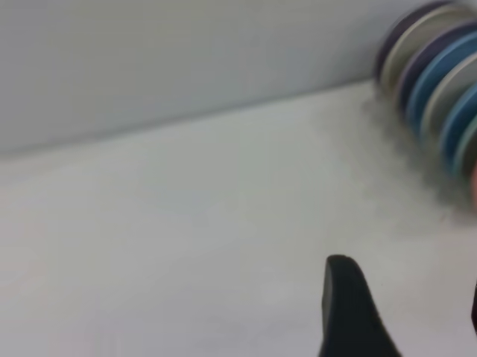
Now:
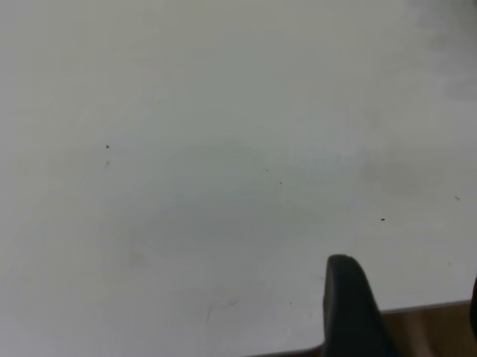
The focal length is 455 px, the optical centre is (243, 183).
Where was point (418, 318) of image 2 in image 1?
out of view
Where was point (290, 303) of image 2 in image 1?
out of view
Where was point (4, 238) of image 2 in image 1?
out of view
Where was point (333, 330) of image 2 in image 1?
on the gripper
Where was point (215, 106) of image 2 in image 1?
[189, 288]
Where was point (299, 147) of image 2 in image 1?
[269, 315]
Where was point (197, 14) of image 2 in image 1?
[164, 205]
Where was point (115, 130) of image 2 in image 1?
[100, 329]
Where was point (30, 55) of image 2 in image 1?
[18, 270]
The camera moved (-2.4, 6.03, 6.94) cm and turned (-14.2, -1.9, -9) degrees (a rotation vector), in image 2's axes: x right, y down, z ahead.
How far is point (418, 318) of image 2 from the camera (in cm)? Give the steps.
Same point in image 1: out of view, so can't triangulate
Depth ~ 42.5 cm
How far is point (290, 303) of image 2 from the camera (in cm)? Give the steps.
Same point in image 1: out of view, so can't triangulate
Depth ~ 40.7 cm
